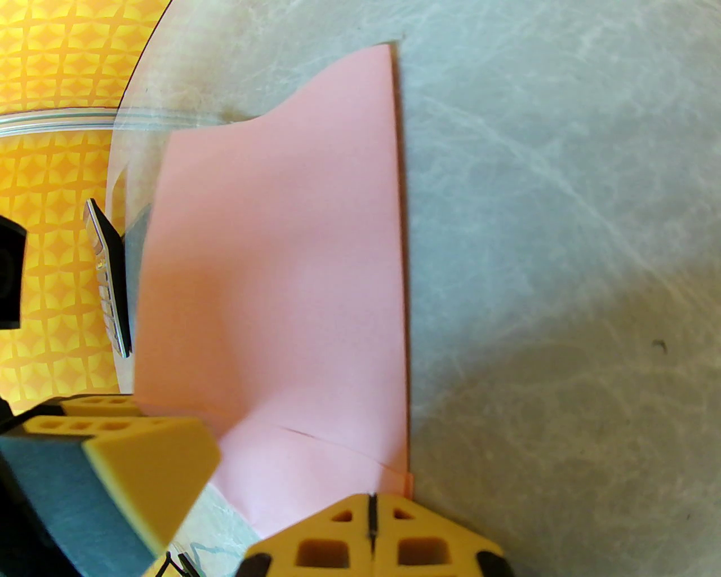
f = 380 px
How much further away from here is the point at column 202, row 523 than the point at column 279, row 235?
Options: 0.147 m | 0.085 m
0.147 m
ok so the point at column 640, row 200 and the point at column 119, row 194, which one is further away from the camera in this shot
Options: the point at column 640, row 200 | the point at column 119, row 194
the point at column 119, row 194
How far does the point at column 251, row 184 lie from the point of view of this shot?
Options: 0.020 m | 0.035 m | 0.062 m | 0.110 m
0.110 m
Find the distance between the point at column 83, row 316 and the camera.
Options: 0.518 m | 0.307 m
0.518 m
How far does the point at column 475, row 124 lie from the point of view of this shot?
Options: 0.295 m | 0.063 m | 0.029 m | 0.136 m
0.063 m
